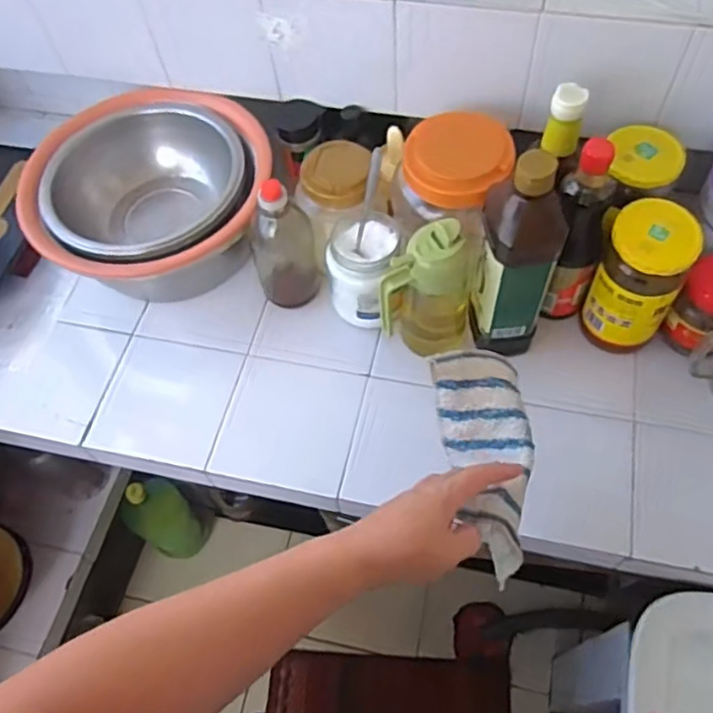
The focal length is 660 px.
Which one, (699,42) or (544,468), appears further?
(544,468)

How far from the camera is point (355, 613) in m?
1.275

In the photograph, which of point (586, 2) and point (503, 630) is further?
point (503, 630)

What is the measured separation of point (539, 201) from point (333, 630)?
0.972m

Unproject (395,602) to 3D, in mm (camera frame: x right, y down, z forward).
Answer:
(77, 484, 1295)

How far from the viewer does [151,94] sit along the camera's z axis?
83.5 cm

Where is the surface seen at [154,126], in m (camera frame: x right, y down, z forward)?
(-0.249, -0.285, 0.812)

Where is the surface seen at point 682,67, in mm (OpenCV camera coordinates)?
(335, -297, 661)

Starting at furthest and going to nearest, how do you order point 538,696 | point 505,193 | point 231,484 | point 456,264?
point 538,696, point 231,484, point 456,264, point 505,193

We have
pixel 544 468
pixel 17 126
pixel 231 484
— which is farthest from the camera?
pixel 17 126

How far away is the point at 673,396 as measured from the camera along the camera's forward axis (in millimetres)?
764

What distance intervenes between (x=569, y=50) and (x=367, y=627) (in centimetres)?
105.5

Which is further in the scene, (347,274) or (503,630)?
(503,630)

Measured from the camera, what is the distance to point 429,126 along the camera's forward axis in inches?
26.71

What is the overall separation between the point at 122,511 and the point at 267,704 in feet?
1.453

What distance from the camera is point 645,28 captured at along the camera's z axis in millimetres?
638

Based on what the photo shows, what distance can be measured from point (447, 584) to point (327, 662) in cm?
27.3

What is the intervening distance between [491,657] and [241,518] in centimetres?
55.9

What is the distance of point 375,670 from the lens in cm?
126.3

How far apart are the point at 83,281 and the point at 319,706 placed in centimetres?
88.0

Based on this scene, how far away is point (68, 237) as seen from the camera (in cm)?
75.0

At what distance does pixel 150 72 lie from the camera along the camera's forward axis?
2.787 feet

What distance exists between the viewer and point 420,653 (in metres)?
1.269
